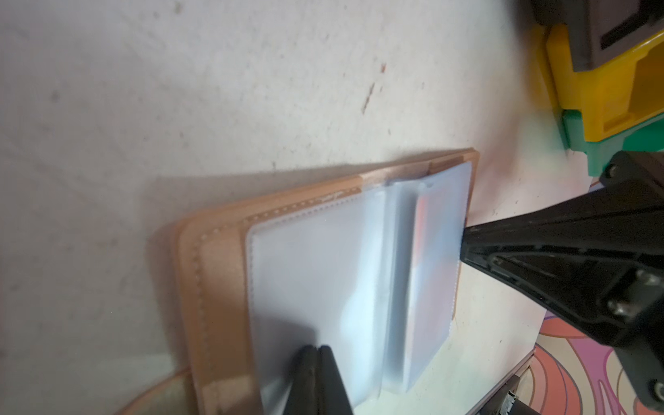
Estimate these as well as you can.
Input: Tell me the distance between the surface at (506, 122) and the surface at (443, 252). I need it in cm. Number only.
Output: 10.3
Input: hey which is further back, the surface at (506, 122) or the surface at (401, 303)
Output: surface at (506, 122)
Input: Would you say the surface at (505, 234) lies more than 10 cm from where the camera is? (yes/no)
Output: yes
